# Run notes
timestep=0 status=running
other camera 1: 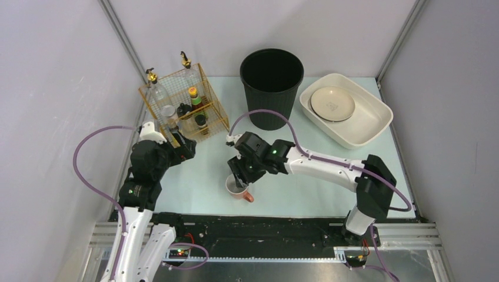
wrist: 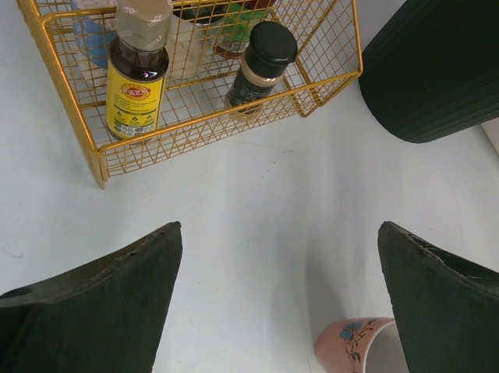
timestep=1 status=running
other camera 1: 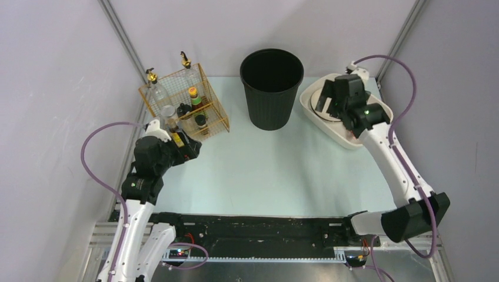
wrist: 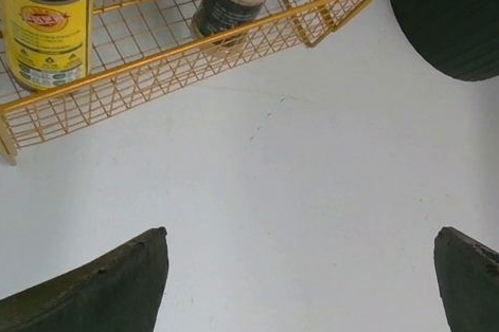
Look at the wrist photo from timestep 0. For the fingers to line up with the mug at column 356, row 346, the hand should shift 6.5 cm to the right.
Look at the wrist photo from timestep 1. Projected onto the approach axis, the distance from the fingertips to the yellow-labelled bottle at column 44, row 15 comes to 9.8 cm.
